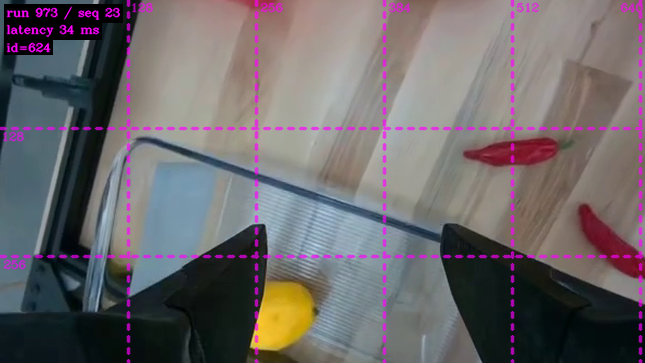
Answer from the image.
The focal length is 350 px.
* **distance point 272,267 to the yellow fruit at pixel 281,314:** 2.0 inches
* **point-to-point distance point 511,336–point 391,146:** 7.5 inches
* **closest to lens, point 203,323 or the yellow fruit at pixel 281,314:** point 203,323
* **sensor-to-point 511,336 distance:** 2.9 inches
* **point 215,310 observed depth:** 2.7 inches
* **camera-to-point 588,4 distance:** 8.6 inches
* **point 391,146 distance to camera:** 10.0 inches
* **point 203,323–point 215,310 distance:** 0.2 inches
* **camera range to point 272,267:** 11.3 inches
